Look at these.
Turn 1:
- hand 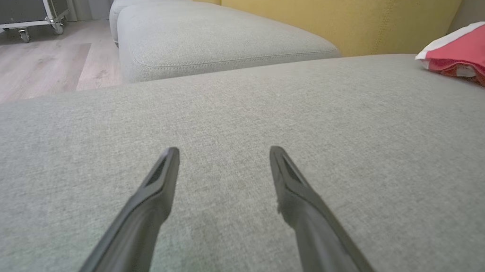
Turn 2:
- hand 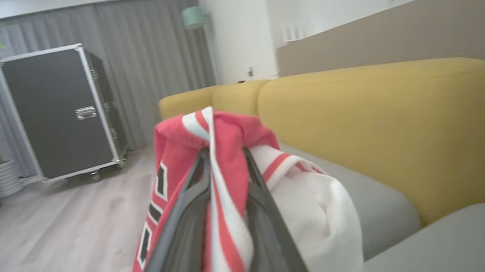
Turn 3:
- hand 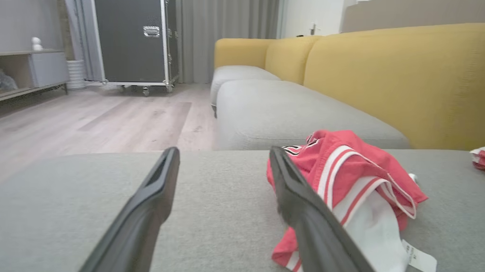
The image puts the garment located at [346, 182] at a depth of 9 inches.
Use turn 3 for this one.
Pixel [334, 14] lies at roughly 75 inches from the camera.
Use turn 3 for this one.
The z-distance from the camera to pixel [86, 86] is 117 inches.
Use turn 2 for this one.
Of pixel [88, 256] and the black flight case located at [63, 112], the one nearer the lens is pixel [88, 256].
